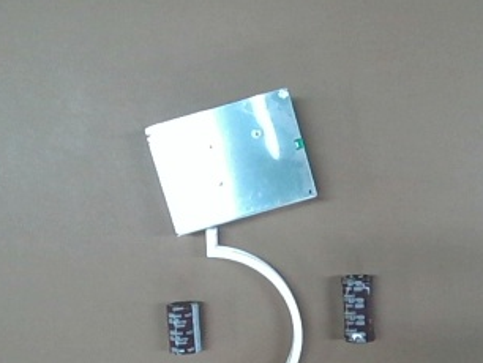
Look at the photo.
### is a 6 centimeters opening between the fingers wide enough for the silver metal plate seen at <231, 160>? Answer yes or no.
No

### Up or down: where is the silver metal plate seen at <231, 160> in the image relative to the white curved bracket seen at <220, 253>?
up

